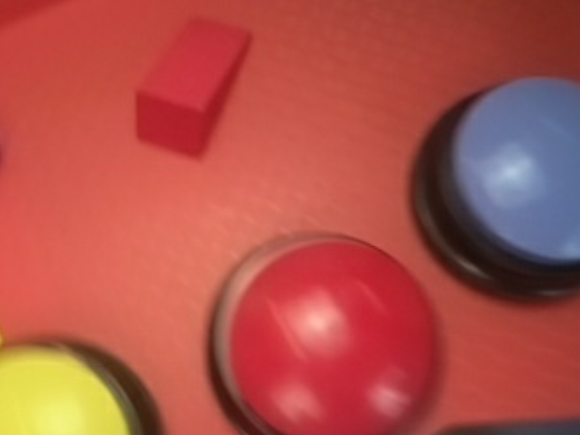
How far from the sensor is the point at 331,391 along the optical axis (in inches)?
8.45

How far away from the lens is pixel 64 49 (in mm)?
287

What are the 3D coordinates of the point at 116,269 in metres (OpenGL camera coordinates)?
(-0.070, -0.020, -0.255)

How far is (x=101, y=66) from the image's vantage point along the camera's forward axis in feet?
0.936

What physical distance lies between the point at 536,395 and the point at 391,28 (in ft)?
0.544

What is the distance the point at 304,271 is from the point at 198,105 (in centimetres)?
8.4

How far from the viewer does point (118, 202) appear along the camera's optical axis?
0.264 m

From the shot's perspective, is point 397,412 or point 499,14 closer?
point 397,412

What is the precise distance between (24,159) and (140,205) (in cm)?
5.7

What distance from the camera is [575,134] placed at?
0.808 feet

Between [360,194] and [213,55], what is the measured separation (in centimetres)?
8.4

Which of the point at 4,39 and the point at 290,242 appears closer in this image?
the point at 290,242

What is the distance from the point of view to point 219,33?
0.923 ft

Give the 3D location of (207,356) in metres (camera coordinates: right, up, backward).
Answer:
(-0.029, -0.050, -0.229)

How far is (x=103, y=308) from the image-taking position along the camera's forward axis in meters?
0.249

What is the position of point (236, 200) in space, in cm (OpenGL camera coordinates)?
(-2.2, 0.8, -26.8)

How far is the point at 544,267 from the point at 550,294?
0.018m

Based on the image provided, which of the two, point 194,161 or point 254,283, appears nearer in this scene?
point 254,283

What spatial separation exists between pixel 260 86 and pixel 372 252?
0.096m

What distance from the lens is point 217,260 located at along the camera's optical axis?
25.9 centimetres

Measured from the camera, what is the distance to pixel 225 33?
0.925 ft
